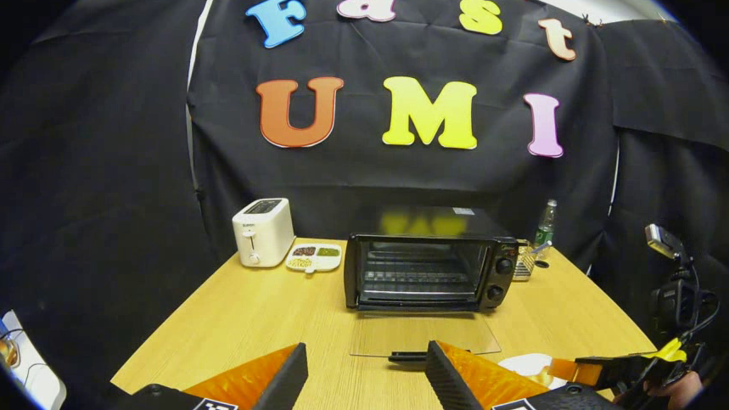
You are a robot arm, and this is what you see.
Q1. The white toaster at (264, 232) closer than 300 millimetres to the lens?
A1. no

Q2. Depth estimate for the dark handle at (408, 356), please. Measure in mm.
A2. 348 millimetres, roughly.

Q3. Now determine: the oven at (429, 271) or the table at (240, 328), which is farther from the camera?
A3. The oven is further away.

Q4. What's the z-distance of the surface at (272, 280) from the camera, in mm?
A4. About 600 millimetres from the camera.

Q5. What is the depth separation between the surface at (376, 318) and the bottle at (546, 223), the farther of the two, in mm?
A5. Around 225 millimetres deeper.

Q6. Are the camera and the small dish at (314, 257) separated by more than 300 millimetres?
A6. yes

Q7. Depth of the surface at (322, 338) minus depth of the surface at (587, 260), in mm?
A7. Depth difference is -495 millimetres.

